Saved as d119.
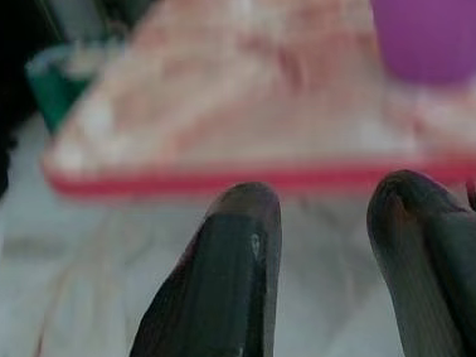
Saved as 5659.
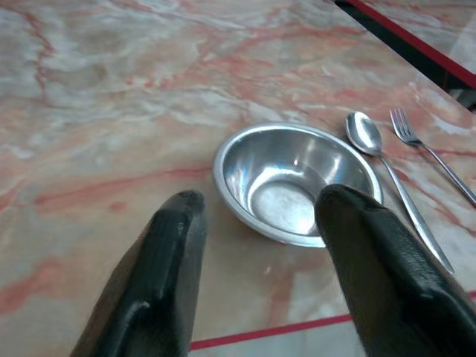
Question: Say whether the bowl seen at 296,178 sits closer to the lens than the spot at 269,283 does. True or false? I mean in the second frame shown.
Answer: false

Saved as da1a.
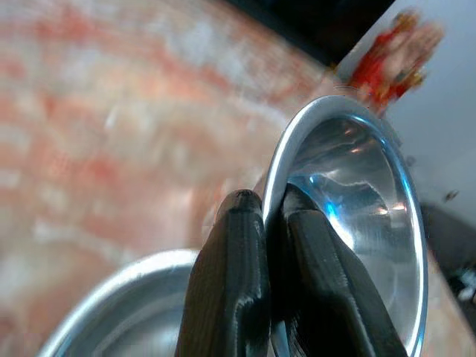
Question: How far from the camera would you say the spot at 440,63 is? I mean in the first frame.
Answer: 9.4 inches

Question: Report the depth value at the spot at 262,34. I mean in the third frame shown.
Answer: 29.8 inches

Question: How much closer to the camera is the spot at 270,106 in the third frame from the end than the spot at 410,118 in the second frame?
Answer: 3.9 inches

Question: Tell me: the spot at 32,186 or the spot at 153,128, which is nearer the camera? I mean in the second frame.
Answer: the spot at 32,186

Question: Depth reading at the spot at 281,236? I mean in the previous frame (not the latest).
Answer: 7.3 inches

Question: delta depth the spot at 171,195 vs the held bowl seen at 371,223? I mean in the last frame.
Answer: 4.1 inches

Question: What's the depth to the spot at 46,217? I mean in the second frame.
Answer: 8.7 inches

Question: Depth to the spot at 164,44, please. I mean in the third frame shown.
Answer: 17.5 inches

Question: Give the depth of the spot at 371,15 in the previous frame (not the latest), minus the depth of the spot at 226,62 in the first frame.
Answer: 16.2 inches

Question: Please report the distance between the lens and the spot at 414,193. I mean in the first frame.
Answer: 3.3 inches

